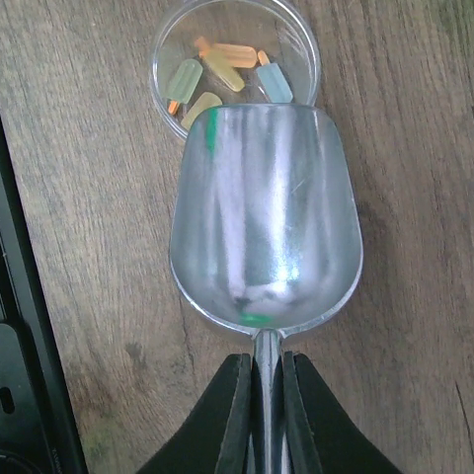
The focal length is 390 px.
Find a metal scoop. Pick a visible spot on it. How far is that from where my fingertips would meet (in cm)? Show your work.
Where the fingertips would meet: pixel (266, 376), depth: about 9.5 cm
Metal scoop: pixel (267, 232), depth: about 11.0 cm
Ahead = object depth - fingertip depth = 11.0 - 9.5 = 1.5 cm
Right of the fingertips: about 0.1 cm
Down from the fingertips: about -3.6 cm
Distance = sqrt(ahead^2 + right^2 + down^2) = sqrt(1.5^2 + 0.1^2 + (-3.6)^2) = 3.9 cm
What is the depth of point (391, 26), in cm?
25.5
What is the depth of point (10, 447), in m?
0.216
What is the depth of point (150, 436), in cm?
24.1
